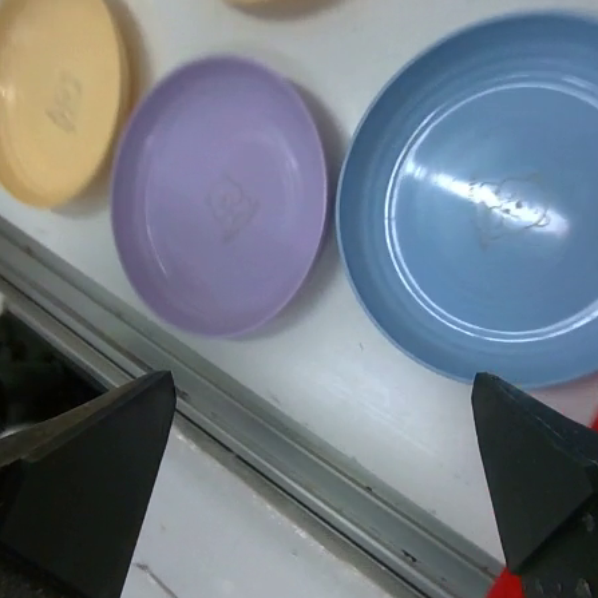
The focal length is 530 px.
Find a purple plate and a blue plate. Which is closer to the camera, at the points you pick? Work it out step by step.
Purple plate: pixel (220, 174), depth ≈ 39.4 cm
Blue plate: pixel (530, 190), depth ≈ 29.6 cm
Comparison: 29.6 < 39.4
Closer to the camera: blue plate
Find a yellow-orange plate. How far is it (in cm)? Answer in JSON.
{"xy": [51, 70], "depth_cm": 46.4}
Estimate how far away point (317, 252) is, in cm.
35.0
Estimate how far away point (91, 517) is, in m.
0.10
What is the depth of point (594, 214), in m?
0.28
